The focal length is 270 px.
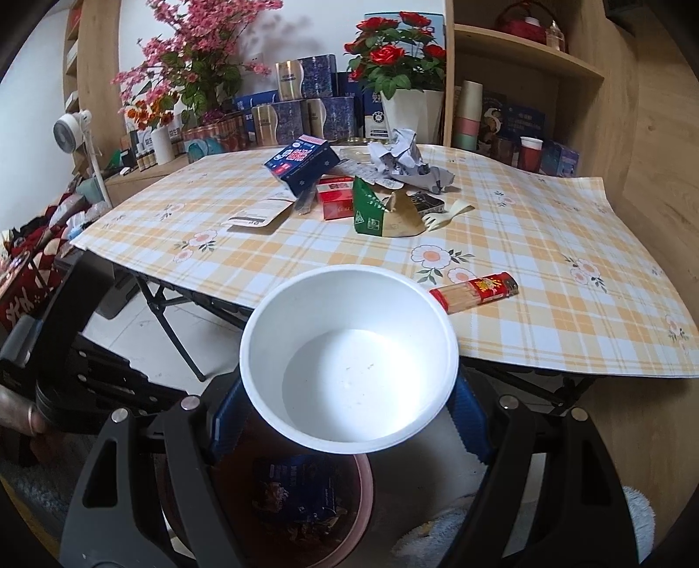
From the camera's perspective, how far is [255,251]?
0.27 m

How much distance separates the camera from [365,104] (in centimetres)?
79.2

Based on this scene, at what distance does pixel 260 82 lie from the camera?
3.009ft

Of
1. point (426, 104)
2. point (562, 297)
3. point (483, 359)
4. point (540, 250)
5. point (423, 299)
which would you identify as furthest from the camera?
point (426, 104)

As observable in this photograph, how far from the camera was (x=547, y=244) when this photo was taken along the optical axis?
0.870 feet

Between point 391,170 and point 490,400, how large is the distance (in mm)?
355

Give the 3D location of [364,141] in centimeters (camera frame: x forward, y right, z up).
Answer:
(82.6, 4.9, 47.0)

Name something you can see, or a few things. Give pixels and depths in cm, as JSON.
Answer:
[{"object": "red stick packet", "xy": [481, 291], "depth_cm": 19.6}, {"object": "red box", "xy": [334, 201], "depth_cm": 29.9}, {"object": "bin", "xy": [365, 485], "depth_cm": 21.3}, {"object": "white paper bowl", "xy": [350, 363], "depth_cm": 12.9}, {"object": "blue box", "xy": [302, 164], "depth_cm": 31.9}, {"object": "green pouch", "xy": [367, 210], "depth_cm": 26.5}]

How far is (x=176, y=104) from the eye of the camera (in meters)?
0.96

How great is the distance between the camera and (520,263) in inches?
9.43

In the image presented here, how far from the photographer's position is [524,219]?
1.038 ft

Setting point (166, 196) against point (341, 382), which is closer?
point (341, 382)

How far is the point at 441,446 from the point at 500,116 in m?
0.94

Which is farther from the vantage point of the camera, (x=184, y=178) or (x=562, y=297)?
(x=184, y=178)

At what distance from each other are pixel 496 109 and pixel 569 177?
0.30m

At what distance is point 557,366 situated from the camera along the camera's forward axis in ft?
0.48

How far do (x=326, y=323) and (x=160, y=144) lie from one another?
1424 mm

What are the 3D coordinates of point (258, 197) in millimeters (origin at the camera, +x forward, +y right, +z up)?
(384, -140, 127)
